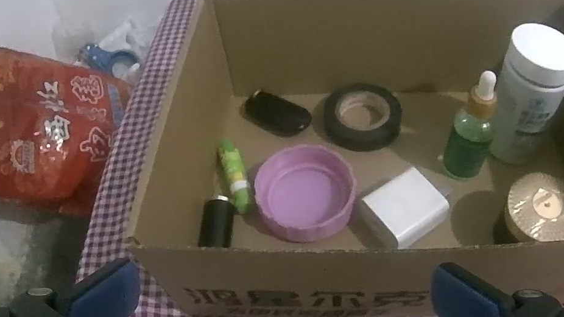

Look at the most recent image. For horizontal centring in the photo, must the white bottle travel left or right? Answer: left
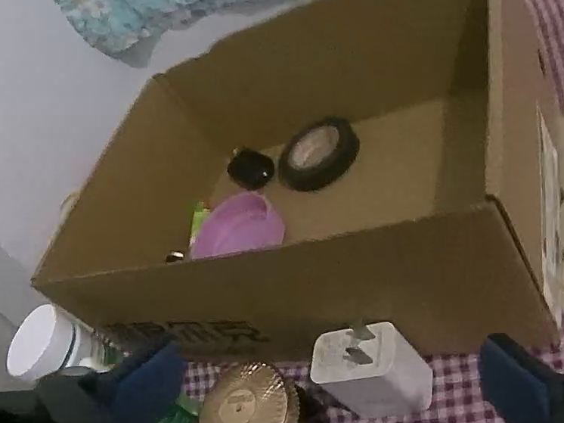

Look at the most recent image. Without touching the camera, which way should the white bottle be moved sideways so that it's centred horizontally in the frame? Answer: right
